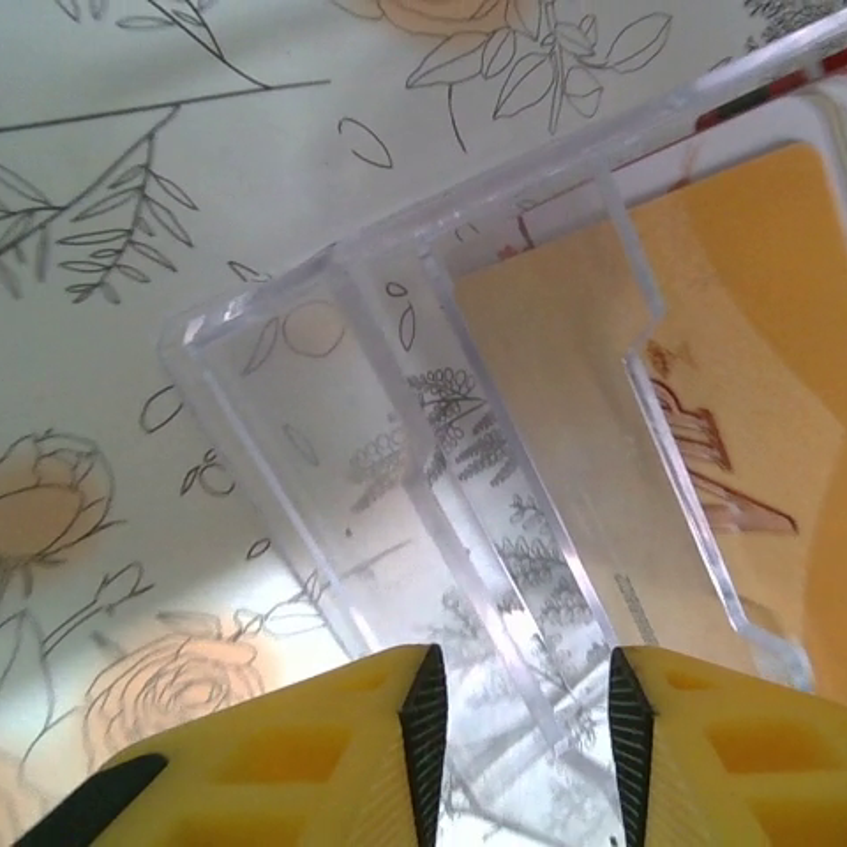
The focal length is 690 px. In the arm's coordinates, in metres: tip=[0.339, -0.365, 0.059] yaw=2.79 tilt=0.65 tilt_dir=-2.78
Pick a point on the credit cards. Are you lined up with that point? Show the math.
Credit cards: pixel (794, 459)
Where the gripper would land, going straight down: (422, 601)
Error right in the image ~ 0.032 m
Error up in the image ~ 0.029 m
Image right, in the arm's axes = (cos(yaw), sin(yaw)) = (cos(2.79), sin(2.79)) = (-0.939, 0.344)
Image up, in the arm's axes = (-sin(yaw), cos(yaw)) = (-0.344, -0.939)
Move = error right * image right + error up * image up = 0.032 * (-0.939, 0.344) + 0.029 * (-0.344, -0.939) = (-0.040, -0.016) m
New position = tip + move = (0.339, -0.365) + (-0.040, -0.016) = (0.299, -0.381) m
Length of the move = sqrt((-0.040)**2 + (-0.016)**2) = 0.043 m
Lined up (within 0.02 m)? 0.043 >= 0.02, so no
